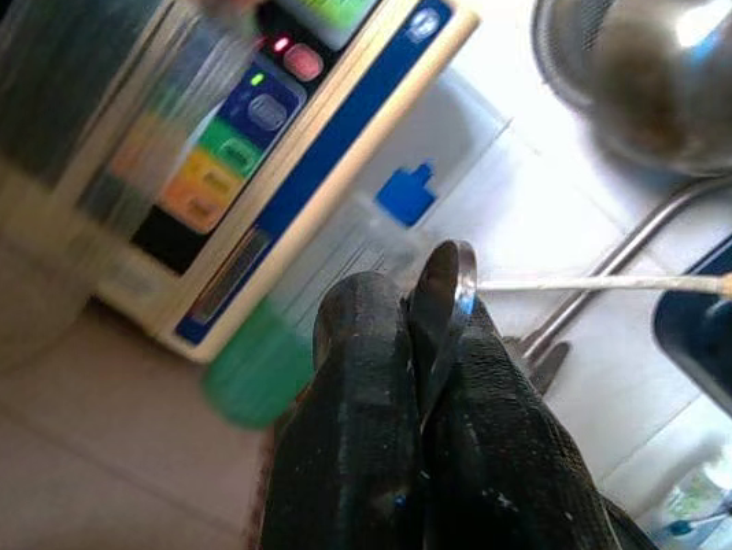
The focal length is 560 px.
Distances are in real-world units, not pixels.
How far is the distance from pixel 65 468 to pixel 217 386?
11.3cm

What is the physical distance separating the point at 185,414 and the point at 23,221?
15.3 centimetres

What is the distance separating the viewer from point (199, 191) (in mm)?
310

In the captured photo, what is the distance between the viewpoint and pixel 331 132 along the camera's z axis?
0.988ft

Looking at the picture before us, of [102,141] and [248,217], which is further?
[248,217]

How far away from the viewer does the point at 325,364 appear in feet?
0.235

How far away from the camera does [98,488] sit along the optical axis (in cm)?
26.6

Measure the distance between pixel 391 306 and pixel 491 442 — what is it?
27mm

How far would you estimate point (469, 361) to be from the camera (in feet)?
0.227

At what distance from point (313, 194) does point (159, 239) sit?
0.094m

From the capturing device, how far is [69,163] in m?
0.249

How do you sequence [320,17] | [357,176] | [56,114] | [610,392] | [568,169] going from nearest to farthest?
[56,114] → [320,17] → [357,176] → [568,169] → [610,392]

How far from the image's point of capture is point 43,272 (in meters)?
0.270

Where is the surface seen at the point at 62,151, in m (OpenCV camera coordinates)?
(-0.135, -0.055, 0.243)

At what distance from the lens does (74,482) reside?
0.855 ft

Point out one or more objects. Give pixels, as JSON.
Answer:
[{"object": "spoon", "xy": [444, 295]}]

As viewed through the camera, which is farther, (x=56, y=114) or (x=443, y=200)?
(x=443, y=200)

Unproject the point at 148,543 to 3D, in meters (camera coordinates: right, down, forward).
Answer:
(-0.104, 0.129, 0.263)
